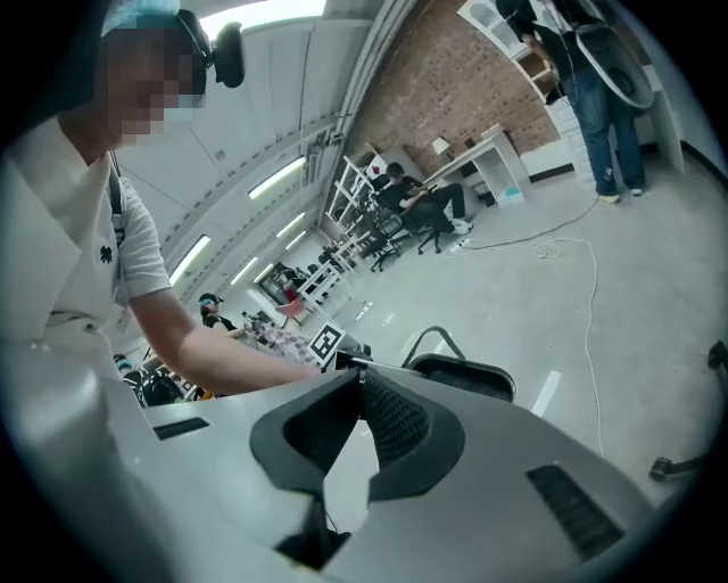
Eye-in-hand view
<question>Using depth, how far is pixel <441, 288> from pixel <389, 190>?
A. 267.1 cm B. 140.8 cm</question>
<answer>B</answer>
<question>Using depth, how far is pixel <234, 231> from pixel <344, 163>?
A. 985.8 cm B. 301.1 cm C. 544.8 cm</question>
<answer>B</answer>
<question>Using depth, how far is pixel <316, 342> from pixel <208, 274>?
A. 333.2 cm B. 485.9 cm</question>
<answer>B</answer>
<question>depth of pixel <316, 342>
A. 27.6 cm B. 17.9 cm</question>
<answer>A</answer>
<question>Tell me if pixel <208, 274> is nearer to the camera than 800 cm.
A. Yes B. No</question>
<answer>A</answer>
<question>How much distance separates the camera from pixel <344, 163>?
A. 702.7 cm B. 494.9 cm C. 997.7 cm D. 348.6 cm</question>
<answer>D</answer>
